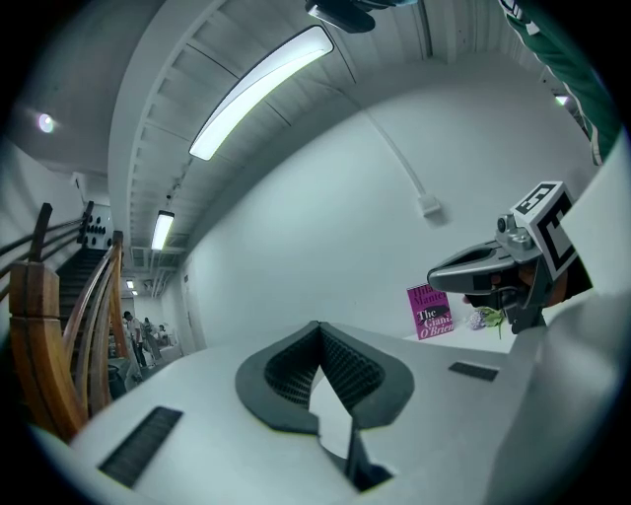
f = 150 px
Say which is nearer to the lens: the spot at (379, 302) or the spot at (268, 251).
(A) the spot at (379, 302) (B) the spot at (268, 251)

A

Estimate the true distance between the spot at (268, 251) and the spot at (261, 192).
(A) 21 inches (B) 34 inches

A

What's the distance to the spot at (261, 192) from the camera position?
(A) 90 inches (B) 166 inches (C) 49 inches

C

